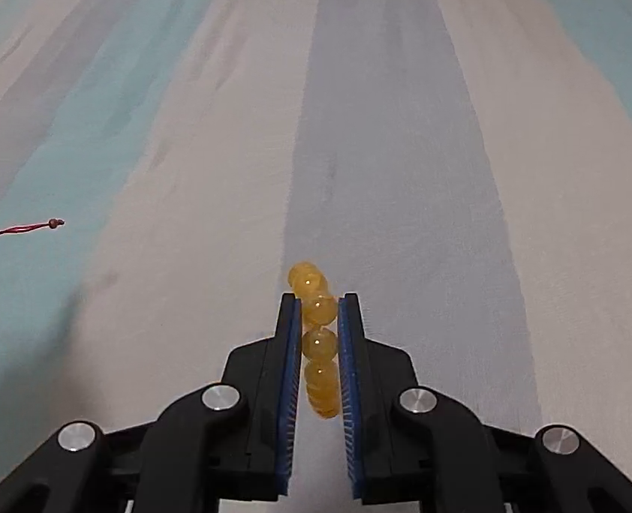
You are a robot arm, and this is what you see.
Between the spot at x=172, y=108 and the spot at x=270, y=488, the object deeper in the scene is the spot at x=172, y=108.
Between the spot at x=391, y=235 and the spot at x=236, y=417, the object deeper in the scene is the spot at x=391, y=235.
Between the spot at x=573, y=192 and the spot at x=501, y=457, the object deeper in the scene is the spot at x=573, y=192.
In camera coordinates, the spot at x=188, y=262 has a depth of 313 mm.
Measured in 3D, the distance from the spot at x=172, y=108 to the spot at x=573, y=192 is 362 mm.
